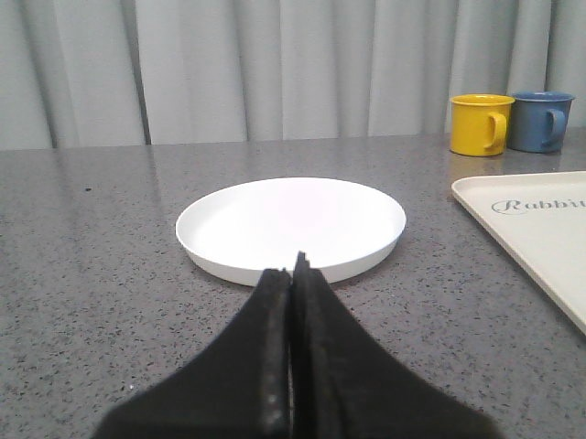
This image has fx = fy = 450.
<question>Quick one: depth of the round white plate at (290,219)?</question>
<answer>407mm</answer>
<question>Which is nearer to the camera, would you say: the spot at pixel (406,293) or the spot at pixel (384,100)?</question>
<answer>The spot at pixel (406,293)</answer>
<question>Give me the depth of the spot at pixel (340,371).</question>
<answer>71mm</answer>
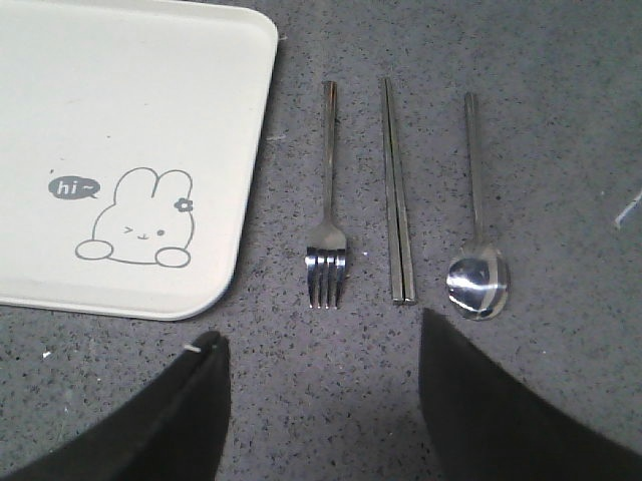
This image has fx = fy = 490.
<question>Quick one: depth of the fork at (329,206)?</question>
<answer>321mm</answer>
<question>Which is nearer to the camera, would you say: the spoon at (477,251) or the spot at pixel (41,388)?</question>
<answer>The spot at pixel (41,388)</answer>
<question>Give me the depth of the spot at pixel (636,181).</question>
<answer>346mm</answer>
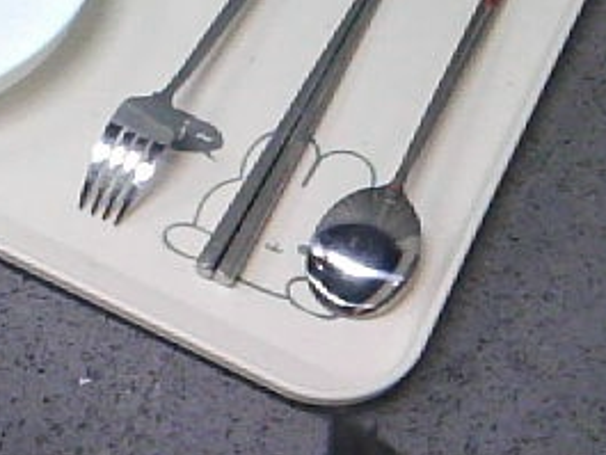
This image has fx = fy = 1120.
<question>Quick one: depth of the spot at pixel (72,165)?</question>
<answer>401mm</answer>
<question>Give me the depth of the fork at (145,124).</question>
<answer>408mm</answer>
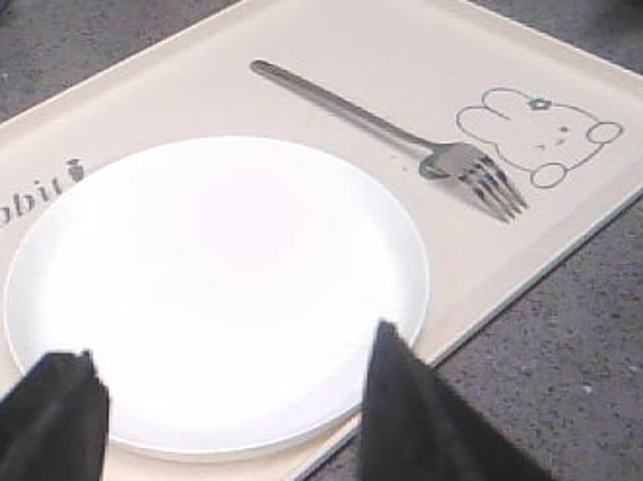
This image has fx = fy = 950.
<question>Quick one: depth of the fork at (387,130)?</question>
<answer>507mm</answer>
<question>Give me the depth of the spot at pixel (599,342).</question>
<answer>410mm</answer>
